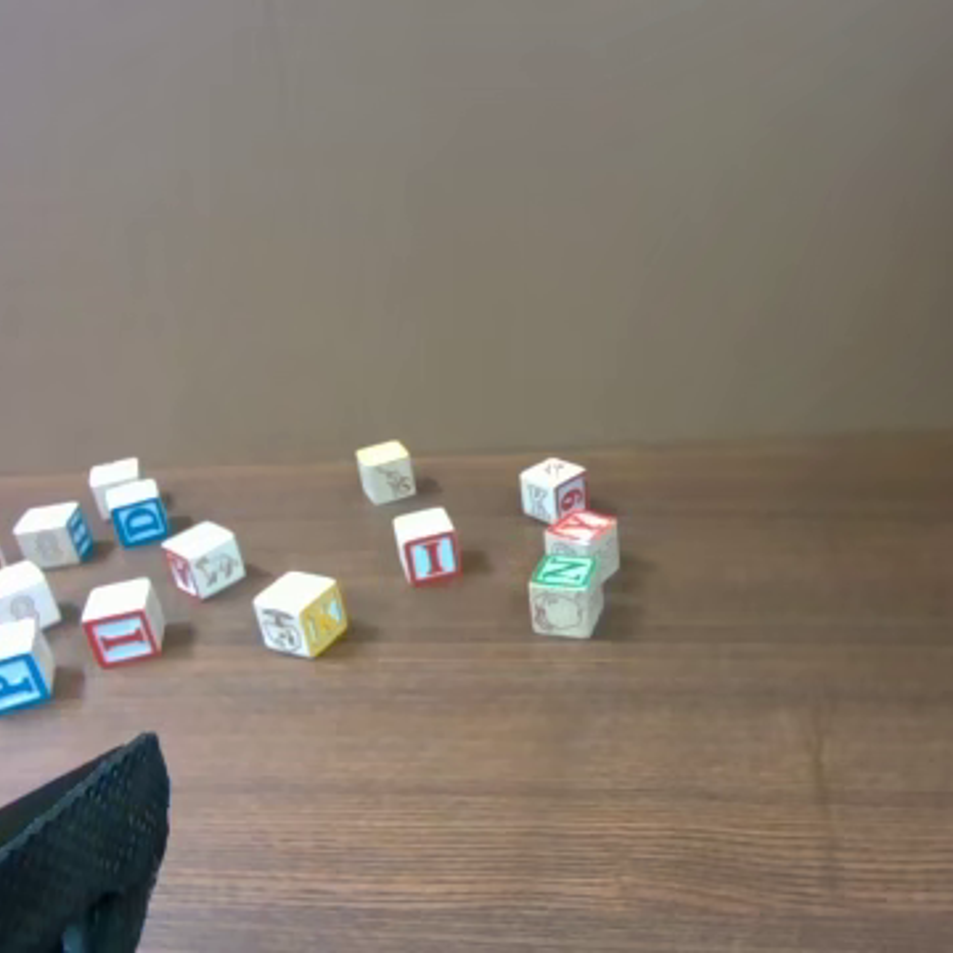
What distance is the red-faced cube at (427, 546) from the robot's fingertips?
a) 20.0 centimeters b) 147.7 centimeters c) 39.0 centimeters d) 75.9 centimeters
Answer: c
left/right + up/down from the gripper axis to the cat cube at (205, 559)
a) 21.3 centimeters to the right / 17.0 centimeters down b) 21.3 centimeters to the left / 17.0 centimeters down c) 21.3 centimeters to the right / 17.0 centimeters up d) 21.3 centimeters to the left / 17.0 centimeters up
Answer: b
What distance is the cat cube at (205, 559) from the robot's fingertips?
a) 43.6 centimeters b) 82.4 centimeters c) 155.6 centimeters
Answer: a
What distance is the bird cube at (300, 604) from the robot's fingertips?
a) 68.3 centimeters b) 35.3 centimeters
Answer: b
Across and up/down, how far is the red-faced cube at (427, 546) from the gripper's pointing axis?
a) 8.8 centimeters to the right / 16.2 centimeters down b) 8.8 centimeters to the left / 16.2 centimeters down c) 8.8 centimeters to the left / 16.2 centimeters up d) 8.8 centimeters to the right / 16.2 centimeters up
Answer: b
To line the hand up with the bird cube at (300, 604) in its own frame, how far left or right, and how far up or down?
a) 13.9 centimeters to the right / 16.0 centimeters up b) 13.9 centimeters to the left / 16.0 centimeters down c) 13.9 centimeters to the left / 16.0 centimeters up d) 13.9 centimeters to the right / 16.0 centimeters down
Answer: b
